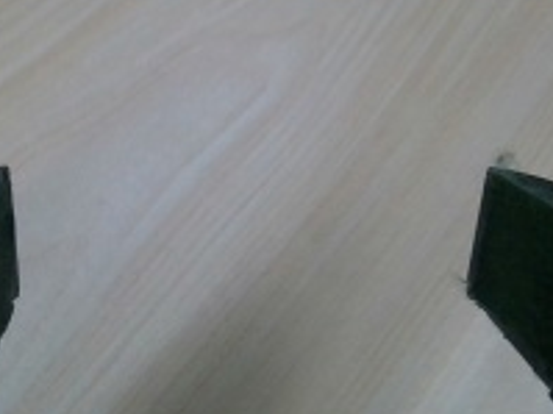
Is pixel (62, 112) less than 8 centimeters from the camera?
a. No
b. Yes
a
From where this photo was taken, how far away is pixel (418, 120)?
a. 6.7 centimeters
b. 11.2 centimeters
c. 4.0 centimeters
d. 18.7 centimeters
d
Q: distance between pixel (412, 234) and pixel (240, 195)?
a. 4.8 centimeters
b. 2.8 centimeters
a
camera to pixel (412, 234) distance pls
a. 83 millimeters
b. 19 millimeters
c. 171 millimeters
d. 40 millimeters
c
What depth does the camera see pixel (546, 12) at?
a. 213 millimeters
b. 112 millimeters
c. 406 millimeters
a
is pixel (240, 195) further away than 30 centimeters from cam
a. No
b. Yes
a
